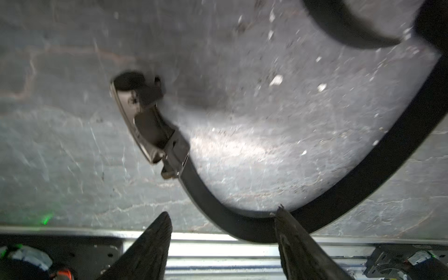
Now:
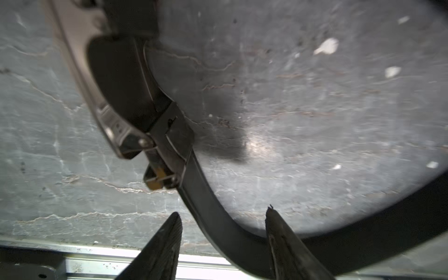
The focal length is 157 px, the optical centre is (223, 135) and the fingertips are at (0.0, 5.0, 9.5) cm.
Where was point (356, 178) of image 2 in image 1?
[321, 159]
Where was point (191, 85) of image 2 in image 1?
[200, 113]
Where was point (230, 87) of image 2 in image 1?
[223, 111]
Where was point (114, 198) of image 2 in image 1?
[156, 192]
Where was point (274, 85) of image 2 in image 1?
[249, 106]
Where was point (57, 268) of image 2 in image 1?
[119, 249]
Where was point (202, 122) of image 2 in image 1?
[209, 134]
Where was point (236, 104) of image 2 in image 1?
[228, 120]
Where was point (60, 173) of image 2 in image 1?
[124, 177]
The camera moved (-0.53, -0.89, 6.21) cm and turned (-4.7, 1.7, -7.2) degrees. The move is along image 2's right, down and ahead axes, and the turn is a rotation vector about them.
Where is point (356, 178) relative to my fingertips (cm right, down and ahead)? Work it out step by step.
In image 1: (321, 159)
Lens distortion: small
Without the rotation = (321, 159) rotated by (4.7, -1.7, 7.2) degrees = (311, 157)
Shift in x = 311 − 356 = -45 px
Pixels from centre = 311 − 223 = 88 px
Depth = (focal length × move right − pixels from centre × move ahead) ÷ shift = (157 × (-0.53) − 88 × 6.21) ÷ (-45) = (-83.21 − 546.48) ÷ (-45) = -629.69 ÷ (-45) = 14.0 cm
Right of the camera ≈ 11.9 cm
Down from the camera ≈ 3.6 cm
Offset = (right, down, depth) − fingertips = (11.9, 3.6, 14.0) − (0.0, 5.0, 9.5) = (11.9, -1.4, 4.5) cm
Is that point where the fingertips would close? no
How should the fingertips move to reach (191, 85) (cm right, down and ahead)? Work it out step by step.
In image 1: (200, 113)
Lens distortion: small, but non-square pixels can throw off triangulation
Depth ≈ 9.2 cm
Right of the camera ≈ -1.9 cm
Down from the camera ≈ -2.7 cm
Offset = (right, down, depth) − fingertips = (-1.9, -2.7, 9.2) − (0.0, 5.0, 9.5) = (-1.9, -7.7, -0.3) cm
Is that point where the fingertips would close? no
